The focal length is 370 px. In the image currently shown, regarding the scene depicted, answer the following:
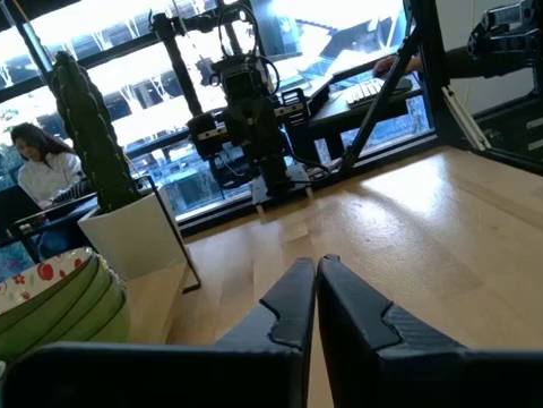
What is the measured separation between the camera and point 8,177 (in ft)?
10.655

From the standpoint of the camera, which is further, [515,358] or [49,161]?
[49,161]

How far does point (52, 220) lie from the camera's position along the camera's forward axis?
2056 mm

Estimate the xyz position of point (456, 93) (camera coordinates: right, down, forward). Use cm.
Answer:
(36.7, -21.9, 71.5)

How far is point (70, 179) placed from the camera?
7.605 feet

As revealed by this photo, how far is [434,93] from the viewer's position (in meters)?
0.718

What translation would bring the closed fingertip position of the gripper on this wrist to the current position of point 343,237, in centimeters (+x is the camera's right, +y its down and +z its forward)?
(9.1, 2.9, 42.2)

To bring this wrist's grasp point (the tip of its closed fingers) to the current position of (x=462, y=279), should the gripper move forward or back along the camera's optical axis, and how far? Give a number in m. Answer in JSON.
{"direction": "forward", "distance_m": 0.251}

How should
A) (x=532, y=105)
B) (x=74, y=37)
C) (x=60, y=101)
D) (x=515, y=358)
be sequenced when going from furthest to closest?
(x=74, y=37), (x=532, y=105), (x=60, y=101), (x=515, y=358)

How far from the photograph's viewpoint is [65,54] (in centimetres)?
51.9

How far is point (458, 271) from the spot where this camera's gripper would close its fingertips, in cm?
32.3

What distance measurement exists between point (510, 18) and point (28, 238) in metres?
2.252

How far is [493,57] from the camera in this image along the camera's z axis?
757 millimetres

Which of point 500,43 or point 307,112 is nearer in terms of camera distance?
point 307,112

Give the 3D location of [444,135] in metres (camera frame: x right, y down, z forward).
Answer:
(0.351, -0.139, 0.735)

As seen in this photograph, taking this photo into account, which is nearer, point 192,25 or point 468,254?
point 468,254

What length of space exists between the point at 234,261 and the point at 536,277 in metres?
0.397

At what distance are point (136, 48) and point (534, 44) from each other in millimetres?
3050

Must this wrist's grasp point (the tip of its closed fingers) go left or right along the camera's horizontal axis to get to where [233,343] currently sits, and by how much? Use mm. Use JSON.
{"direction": "left", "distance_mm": 19}

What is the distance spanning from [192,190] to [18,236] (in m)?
1.602

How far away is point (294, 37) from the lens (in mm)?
3114

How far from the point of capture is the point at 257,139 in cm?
60.5

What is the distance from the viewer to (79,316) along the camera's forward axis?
0.949 ft

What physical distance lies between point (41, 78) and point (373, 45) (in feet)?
9.258

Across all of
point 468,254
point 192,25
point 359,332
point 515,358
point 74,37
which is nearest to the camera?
point 515,358

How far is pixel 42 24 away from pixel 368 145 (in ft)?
10.654

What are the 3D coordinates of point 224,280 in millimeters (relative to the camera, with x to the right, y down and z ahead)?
(-68, 111, 534)
